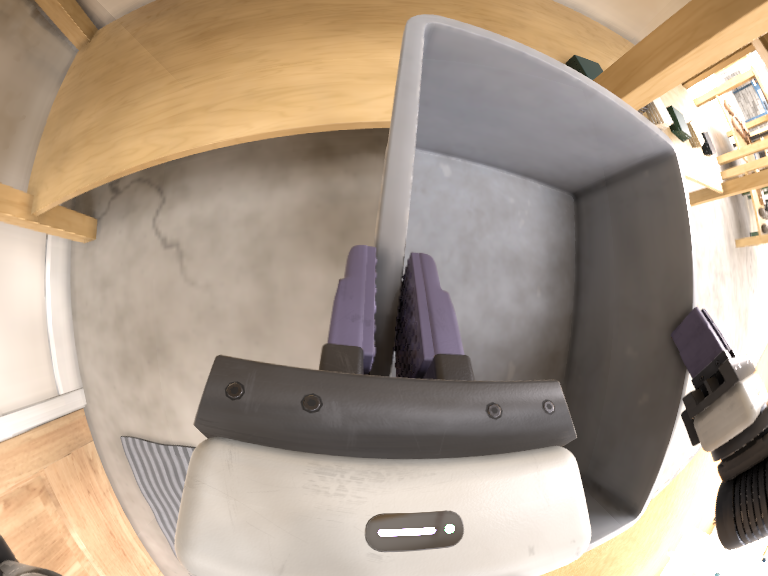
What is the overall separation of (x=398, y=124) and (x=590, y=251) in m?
0.320

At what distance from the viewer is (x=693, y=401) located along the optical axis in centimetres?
12.0

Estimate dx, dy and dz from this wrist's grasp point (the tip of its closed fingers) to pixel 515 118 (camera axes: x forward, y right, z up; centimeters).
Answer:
(9.2, 12.2, 15.5)

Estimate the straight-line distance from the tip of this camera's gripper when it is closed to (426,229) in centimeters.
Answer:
19.3

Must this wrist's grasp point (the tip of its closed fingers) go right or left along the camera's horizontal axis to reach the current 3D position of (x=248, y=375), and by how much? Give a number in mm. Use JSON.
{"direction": "left", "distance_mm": 32}

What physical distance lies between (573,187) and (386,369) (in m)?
0.368

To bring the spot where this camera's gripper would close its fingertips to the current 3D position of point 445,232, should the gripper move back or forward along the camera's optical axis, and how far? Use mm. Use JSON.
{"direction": "forward", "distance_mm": 181}

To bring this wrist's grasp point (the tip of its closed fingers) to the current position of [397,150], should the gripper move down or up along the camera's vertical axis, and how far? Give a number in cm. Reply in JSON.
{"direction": "up", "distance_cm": 6.2}

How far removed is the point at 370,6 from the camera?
39.5 centimetres

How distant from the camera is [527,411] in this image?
0.065 m

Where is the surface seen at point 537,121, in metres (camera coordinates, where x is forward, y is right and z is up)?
(0.218, 0.144, 0.156)

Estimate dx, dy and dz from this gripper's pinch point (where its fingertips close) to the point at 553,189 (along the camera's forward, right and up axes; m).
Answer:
(0.206, 0.229, 0.131)

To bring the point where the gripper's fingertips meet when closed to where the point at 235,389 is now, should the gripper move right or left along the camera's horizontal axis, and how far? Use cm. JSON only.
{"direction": "left", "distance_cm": 3.4}

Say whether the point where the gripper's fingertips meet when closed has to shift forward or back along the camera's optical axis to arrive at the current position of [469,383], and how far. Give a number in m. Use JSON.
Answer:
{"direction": "back", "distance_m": 0.062}

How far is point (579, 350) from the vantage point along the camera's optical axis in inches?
12.33

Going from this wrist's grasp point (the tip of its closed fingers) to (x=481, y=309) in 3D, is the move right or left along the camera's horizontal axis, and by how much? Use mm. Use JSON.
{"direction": "right", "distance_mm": 108}

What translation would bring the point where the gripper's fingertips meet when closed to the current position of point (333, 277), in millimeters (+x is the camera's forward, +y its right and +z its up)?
(482, -107, 20)

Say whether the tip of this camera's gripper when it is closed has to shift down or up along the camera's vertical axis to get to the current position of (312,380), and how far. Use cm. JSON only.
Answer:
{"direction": "down", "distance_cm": 2.3}

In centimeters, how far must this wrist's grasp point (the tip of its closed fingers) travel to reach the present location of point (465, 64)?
18.1

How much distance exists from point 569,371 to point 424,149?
336 mm
